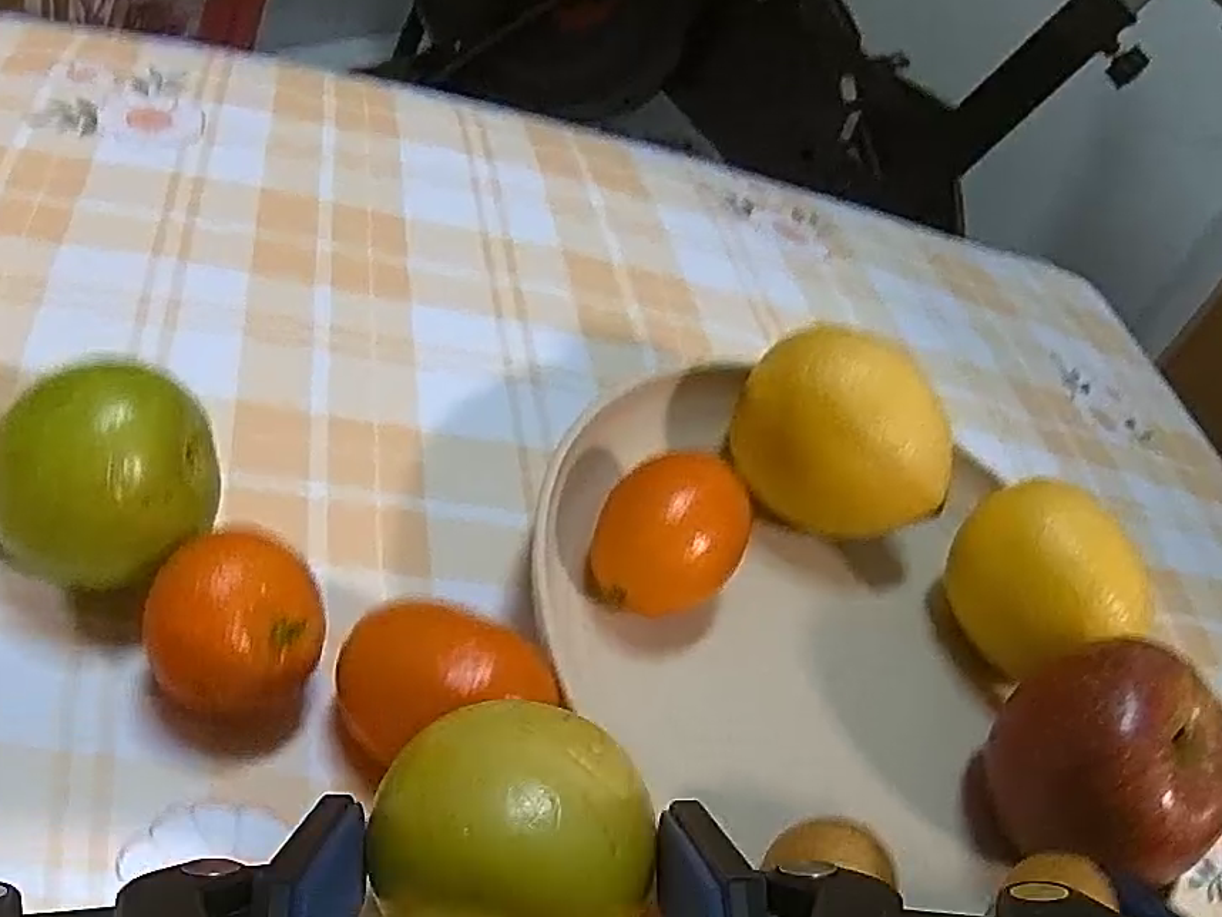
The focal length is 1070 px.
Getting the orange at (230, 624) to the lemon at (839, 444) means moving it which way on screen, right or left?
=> right
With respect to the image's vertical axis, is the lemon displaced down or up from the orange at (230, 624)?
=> up
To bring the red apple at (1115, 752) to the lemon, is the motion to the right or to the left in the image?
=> left
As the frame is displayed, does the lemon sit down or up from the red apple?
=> up
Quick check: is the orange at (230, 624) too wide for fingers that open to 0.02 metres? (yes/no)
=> yes
